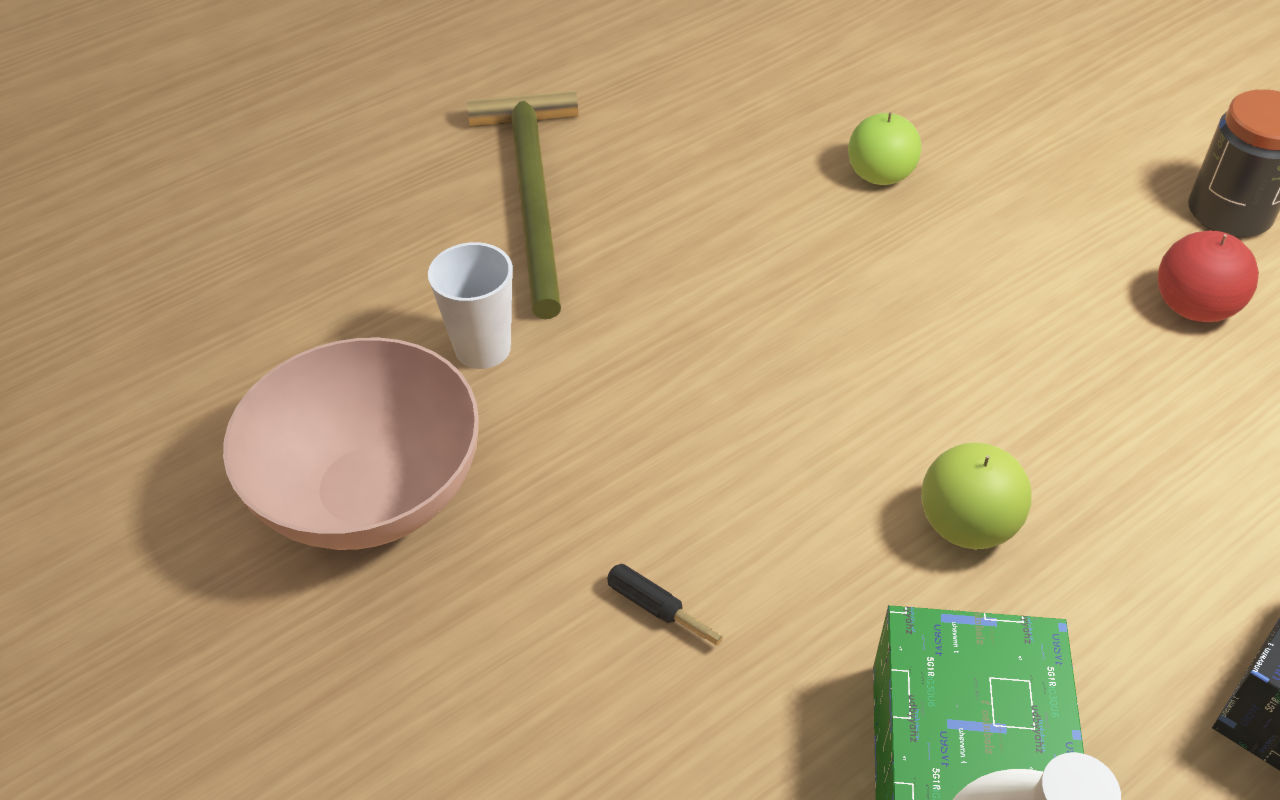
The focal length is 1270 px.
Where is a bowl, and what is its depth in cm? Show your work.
Pixel: (352, 442)
Endpoints: (224, 444), (476, 444)
Span in the image = 476 - 224 = 252 px
True span ~ 18.5 cm
Distance = focal length * true span / span in the image = 1270 * 18.5 / 252 = 93.2 cm
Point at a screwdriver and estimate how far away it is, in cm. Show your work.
Pixel: (656, 600)
Endpoints: (610, 570), (720, 641)
Span in the image = sqrt((720 - 610)**2 + (641 - 570)**2) = 131 px
True span ~ 9.4 cm
Distance = focal length * true span / span in the image = 1270 * 9.4 / 131 = 91.1 cm
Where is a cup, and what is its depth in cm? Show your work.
Pixel: (480, 316)
Endpoints: (470, 243), (470, 367)
Span in the image = 367 - 243 = 124 px
True span ~ 10.3 cm
Distance = focal length * true span / span in the image = 1270 * 10.3 / 124 = 105.5 cm
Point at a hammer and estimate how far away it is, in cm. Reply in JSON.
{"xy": [531, 180], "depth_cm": 119.0}
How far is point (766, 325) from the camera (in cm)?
109.6
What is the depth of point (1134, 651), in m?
0.884
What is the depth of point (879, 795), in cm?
79.8
